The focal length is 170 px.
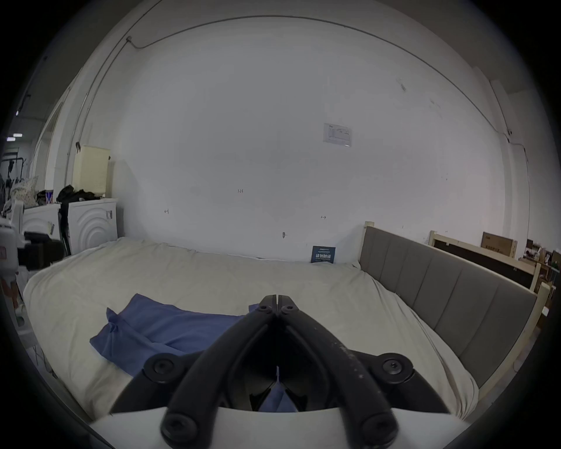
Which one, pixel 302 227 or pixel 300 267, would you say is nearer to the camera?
pixel 300 267

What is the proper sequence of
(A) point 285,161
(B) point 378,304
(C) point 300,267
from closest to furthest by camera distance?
(B) point 378,304, (C) point 300,267, (A) point 285,161

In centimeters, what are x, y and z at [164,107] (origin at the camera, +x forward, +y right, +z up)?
(101.9, -107.0, 108.1)

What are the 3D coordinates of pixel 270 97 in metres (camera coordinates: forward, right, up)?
(1.032, -0.078, 0.983)

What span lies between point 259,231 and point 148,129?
1432 millimetres

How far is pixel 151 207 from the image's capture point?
1.160 meters

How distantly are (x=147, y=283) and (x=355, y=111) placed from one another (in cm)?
175.7

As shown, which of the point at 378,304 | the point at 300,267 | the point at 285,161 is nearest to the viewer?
the point at 378,304

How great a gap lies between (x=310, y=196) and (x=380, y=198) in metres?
0.579

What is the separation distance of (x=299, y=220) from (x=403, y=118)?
4.521 ft

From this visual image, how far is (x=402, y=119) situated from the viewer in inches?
40.71

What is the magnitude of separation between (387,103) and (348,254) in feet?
4.576

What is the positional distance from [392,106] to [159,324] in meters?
2.081

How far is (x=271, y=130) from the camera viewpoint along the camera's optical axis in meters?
1.078

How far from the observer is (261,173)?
112.6cm

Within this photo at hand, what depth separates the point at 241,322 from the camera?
0.076 metres

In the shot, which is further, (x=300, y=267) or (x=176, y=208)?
(x=176, y=208)

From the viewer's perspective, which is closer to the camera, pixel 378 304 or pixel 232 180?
pixel 378 304

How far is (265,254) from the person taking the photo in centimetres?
120.7

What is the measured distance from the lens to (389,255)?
749 millimetres

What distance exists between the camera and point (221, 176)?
112.7 centimetres

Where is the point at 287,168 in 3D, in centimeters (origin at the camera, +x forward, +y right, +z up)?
(112.1, 4.4, 40.0)

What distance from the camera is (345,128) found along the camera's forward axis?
3.513 ft
